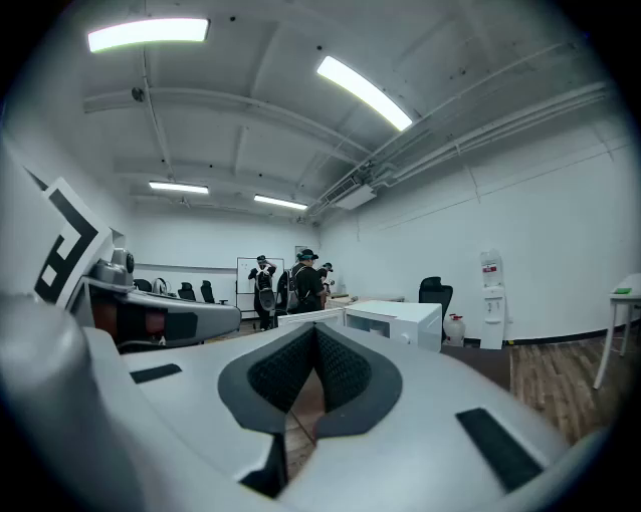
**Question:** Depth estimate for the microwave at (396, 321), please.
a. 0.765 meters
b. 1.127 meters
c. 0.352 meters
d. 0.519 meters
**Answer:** d

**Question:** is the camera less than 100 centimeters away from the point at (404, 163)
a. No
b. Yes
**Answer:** a

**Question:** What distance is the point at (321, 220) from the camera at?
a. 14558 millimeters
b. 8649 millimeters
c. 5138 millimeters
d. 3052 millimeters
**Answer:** c

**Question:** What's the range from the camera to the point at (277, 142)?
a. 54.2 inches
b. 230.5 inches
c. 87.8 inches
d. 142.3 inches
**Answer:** c

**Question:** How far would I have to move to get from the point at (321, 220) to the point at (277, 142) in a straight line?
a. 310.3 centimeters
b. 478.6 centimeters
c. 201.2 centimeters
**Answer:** a

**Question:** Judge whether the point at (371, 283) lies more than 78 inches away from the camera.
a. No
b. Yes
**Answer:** b

